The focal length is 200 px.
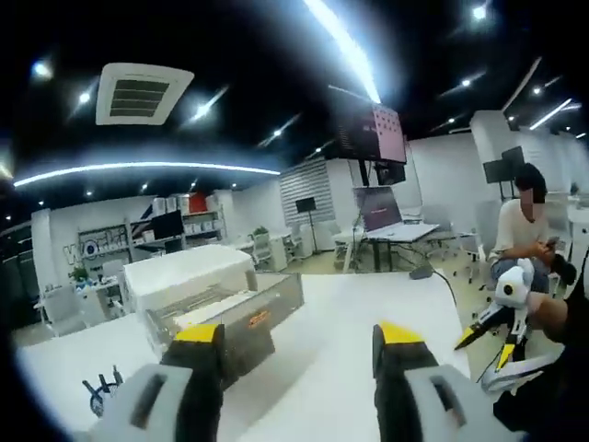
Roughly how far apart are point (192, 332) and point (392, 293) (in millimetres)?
611

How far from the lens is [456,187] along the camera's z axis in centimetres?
343.8

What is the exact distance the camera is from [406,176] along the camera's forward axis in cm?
420.5

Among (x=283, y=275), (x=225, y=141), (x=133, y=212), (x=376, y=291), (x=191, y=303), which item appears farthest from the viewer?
(x=133, y=212)

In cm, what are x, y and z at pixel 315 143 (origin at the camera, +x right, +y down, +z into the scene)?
(41.3, -220.0, 438.6)

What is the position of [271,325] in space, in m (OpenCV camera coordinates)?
(-0.036, 0.124, 0.240)

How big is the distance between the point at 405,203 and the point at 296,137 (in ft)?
10.004

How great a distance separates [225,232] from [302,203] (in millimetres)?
2450

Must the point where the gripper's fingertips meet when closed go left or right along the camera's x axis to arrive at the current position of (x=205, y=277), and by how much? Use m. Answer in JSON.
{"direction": "left", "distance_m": 0.141}

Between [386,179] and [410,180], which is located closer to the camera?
[386,179]

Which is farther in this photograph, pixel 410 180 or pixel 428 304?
pixel 410 180

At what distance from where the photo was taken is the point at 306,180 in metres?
5.480

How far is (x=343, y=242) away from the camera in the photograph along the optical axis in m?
2.547

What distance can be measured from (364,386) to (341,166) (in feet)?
17.670

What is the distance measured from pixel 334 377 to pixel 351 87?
10.682ft

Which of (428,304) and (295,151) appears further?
(295,151)

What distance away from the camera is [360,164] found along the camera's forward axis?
0.937 m

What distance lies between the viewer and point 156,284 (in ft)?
0.699

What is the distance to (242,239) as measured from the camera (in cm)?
434.1

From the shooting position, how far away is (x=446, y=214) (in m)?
3.679

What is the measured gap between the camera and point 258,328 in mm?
218

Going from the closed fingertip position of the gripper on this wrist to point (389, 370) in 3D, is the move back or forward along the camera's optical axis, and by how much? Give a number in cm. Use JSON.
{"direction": "back", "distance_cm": 6.3}

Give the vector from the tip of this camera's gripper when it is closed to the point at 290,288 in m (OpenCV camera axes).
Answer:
(-0.009, 0.033, 0.159)

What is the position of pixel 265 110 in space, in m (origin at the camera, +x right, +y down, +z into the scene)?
(-0.531, -1.990, 2.657)

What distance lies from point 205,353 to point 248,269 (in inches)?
11.30

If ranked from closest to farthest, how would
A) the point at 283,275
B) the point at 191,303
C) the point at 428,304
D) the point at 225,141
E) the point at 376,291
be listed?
the point at 191,303, the point at 283,275, the point at 428,304, the point at 376,291, the point at 225,141

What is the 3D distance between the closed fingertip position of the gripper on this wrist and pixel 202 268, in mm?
228
